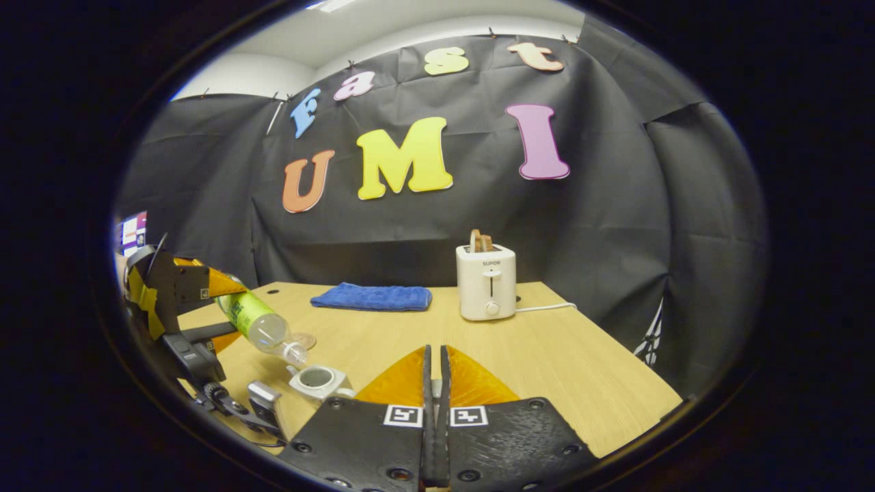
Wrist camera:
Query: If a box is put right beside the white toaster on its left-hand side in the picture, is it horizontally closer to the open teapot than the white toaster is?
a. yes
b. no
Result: a.
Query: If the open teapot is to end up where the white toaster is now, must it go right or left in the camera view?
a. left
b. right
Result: b.
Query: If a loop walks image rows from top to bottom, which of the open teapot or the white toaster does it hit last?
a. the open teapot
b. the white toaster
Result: a.
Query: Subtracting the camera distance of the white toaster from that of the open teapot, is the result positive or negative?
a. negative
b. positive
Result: a.
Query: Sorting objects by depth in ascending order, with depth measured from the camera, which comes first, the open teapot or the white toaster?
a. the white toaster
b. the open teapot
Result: b.
